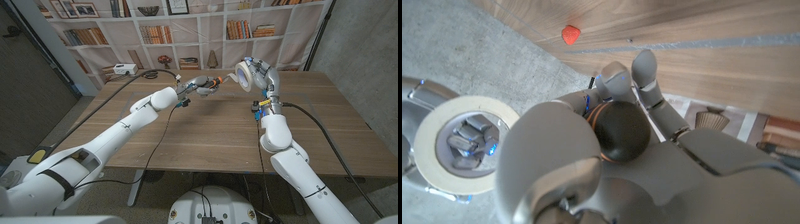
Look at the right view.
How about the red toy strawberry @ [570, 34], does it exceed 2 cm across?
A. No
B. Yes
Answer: B
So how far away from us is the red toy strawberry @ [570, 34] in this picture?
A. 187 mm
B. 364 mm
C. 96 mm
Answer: B
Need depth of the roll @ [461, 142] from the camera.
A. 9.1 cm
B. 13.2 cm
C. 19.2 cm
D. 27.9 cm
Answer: C
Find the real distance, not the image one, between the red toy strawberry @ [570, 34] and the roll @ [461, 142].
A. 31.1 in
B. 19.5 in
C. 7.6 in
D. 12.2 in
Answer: D
